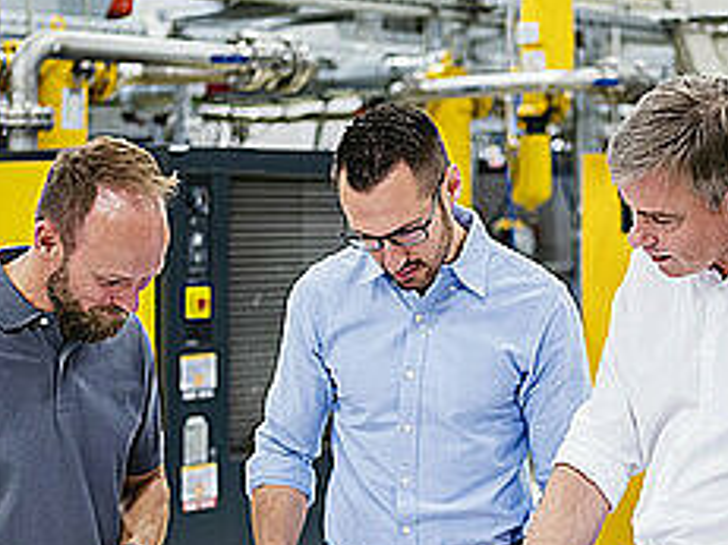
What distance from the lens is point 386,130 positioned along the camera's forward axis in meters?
2.64

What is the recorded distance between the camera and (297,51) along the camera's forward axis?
8.68 m

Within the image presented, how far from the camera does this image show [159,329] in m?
5.36

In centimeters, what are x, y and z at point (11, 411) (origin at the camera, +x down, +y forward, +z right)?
(18, 243, -45)

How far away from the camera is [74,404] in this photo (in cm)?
249

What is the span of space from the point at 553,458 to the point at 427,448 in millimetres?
191

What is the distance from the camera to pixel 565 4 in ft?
23.9

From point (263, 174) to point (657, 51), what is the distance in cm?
896

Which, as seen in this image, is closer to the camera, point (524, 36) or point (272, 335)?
point (272, 335)

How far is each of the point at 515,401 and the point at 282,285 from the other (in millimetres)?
2889

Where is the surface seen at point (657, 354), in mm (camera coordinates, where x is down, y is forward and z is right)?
(113, 2553, 406)

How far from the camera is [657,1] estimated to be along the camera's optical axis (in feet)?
39.2

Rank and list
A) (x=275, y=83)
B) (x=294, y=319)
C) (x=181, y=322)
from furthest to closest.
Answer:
(x=275, y=83), (x=181, y=322), (x=294, y=319)

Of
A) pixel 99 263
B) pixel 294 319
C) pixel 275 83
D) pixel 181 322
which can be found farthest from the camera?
pixel 275 83

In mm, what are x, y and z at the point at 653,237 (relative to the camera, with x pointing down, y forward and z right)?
(-46, 2432, 381)

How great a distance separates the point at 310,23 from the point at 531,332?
357 inches

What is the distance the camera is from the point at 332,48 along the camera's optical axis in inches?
386

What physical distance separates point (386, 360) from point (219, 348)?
2.70 m

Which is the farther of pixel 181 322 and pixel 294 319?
pixel 181 322

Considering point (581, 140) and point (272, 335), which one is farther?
point (581, 140)

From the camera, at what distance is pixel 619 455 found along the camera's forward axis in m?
2.58

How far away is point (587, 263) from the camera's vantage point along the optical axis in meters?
7.26

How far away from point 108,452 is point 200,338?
9.45 feet
